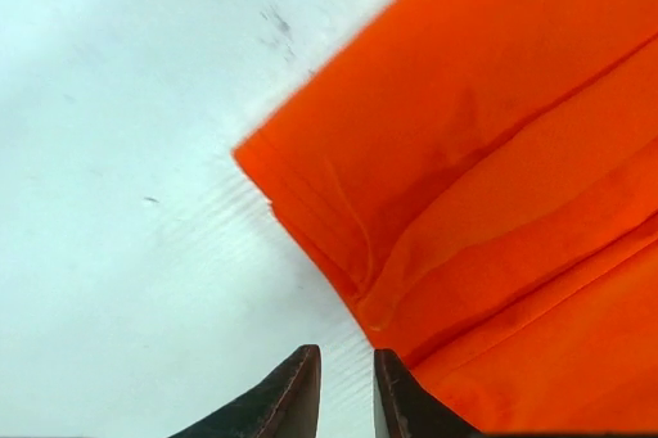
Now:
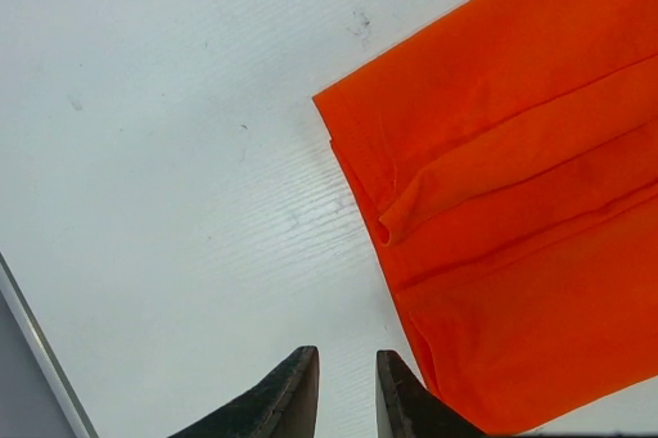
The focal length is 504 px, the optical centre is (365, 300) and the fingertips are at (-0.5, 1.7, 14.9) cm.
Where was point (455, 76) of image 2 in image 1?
[424, 86]
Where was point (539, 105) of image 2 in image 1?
[548, 110]
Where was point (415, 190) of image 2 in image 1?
[401, 255]
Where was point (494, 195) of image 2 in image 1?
[504, 235]
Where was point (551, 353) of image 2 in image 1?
[600, 408]
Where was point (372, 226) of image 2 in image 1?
[351, 302]
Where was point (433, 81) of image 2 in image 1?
[395, 99]
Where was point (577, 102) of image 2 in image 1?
[602, 94]
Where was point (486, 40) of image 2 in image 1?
[459, 26]
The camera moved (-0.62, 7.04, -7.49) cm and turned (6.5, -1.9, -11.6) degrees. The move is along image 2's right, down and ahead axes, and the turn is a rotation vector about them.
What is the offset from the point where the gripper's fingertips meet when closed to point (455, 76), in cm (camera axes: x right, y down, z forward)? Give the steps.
Same point in image 1: (424, 86)
Lens distortion: small
Without the rotation = (424, 86) rotated by (-6.5, 1.9, 11.6) degrees = (473, 166)
Parallax in y = 166 - 76 = 90 px
Pixels from centre = 166 - 300 = -134 px
Depth = (focal length * move down - pixels from centre * move ahead) / parallax = (504 * 7.04 - (-134) * (-7.49)) / 90 = (3548.16 - 1003.66) / 90 = 2544.5 / 90 = 28.3 cm
Right of the camera = (x - centre x) * depth / focal length = (455 - 365) * 28.3 / 504 = 5.1 cm
Down from the camera = (y - centre y) * depth / focal length = (76 - 300) * 28.3 / 504 = -12.6 cm
Offset = (right, down, depth) - fingertips = (5.1, -12.6, 28.3) - (-0.5, 1.7, 14.9) = (5.6, -14.3, 13.4) cm
Between the fingers? no
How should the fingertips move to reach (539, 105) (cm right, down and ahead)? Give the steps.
Same point in image 1: (548, 110)
Lens distortion: small
Without the rotation = (548, 110) rotated by (-6.5, 1.9, 11.6) degrees = (589, 211)
Parallax in y = 211 - 105 = 106 px
Pixels from centre = 211 - 300 = -89 px
Depth = (focal length * move down - pixels from centre * move ahead) / parallax = (504 * 7.04 - (-89) * (-7.49)) / 106 = (3548.16 - 666.61) / 106 = 2881.55 / 106 = 27.2 cm
Right of the camera = (x - centre x) * depth / focal length = (539 - 365) * 27.2 / 504 = 9.4 cm
Down from the camera = (y - centre y) * depth / focal length = (105 - 300) * 27.2 / 504 = -10.5 cm
Offset = (right, down, depth) - fingertips = (9.4, -10.5, 27.2) - (-0.5, 1.7, 14.9) = (9.9, -12.2, 12.3) cm
Between the fingers? no
